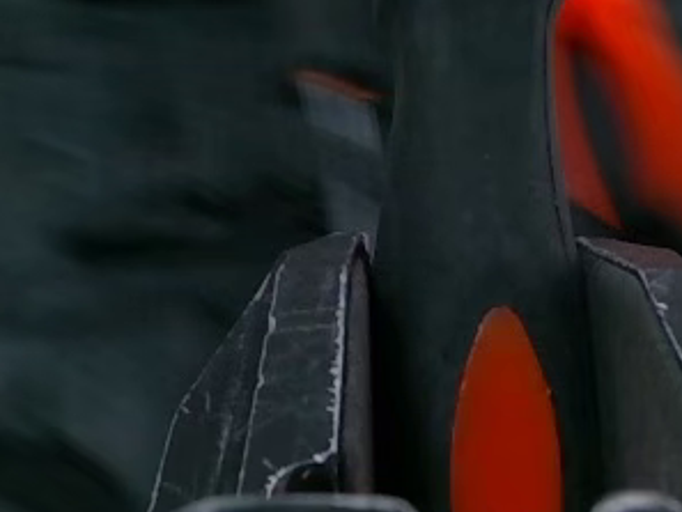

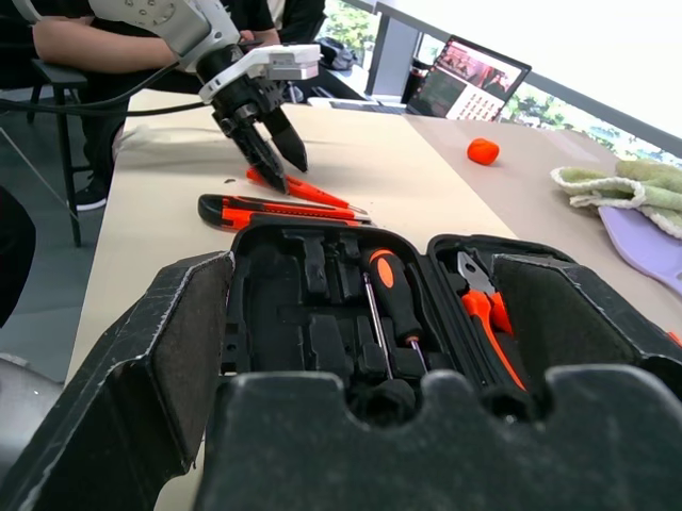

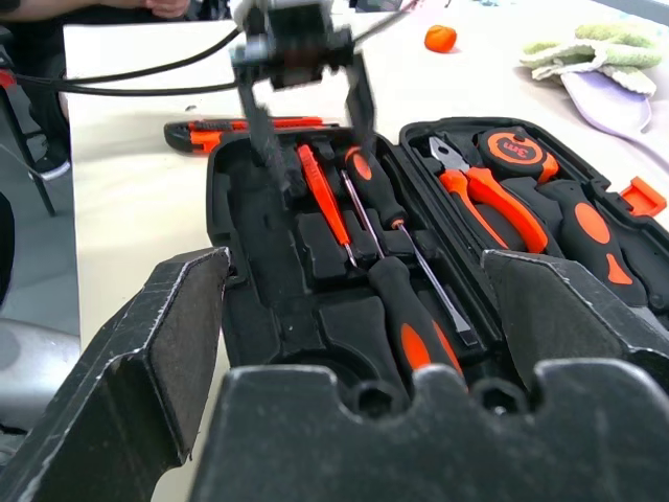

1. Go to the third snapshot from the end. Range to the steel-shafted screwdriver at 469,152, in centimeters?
Around 10 centimeters.
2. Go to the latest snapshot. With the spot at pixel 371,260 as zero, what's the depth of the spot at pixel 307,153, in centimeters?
Around 6 centimeters deeper.
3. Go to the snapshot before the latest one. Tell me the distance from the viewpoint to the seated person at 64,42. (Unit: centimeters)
Approximately 84 centimeters.
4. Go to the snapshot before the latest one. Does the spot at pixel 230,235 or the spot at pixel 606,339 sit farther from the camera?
The spot at pixel 230,235 lies farther out.
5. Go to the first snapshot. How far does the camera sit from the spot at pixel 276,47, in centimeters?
22 centimeters, roughly.
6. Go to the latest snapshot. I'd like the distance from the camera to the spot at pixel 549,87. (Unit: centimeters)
About 49 centimeters from the camera.
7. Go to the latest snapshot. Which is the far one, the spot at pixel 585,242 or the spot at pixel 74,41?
the spot at pixel 74,41
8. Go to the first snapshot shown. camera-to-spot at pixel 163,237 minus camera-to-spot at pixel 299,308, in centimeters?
Looks like 12 centimeters.
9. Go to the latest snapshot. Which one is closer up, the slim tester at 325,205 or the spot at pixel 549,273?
That's the spot at pixel 549,273.
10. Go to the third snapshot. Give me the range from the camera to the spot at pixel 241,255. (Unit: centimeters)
Close to 23 centimeters.
